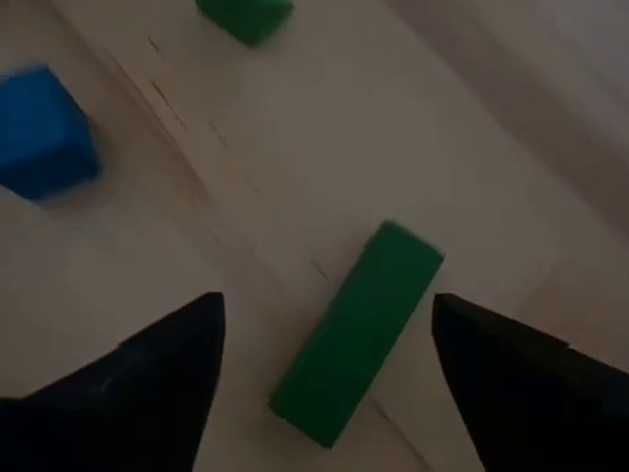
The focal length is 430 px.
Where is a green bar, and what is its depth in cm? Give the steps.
Location: (356, 331)
Edges: (297, 427), (418, 237)
Apparent size = √((418 − 297)² + (427 − 237)²) = 225 px
Physical size ≈ 7.5 cm
Depth = focal length × physical size ÷ apparent size = 430 × 7.5 ÷ 225 = 14.3 cm
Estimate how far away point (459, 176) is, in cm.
16.9
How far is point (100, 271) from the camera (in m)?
0.16
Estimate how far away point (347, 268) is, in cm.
15.9
